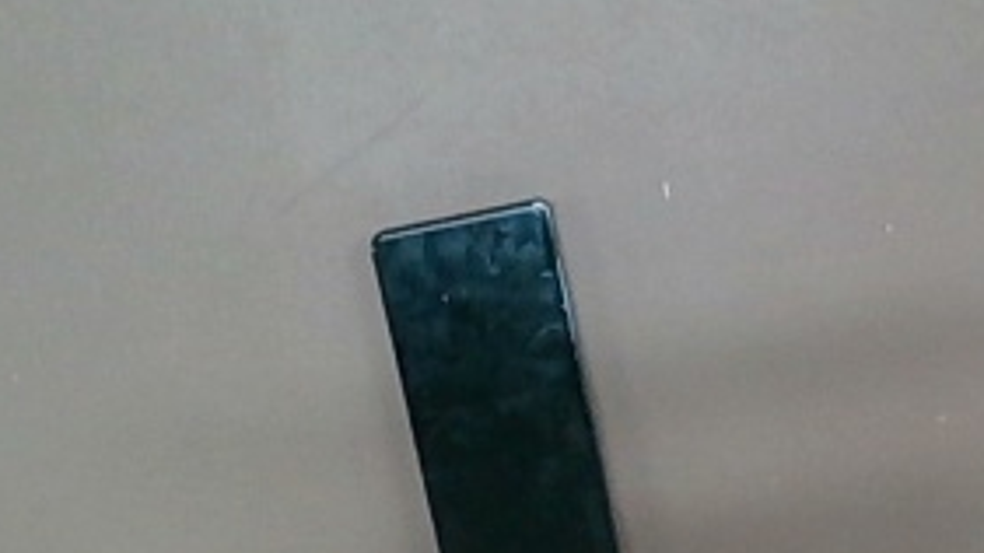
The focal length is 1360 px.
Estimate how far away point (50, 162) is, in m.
0.53
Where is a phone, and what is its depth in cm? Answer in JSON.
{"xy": [474, 288], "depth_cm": 53.6}
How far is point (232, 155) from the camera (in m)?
0.53
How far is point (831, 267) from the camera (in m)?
0.54
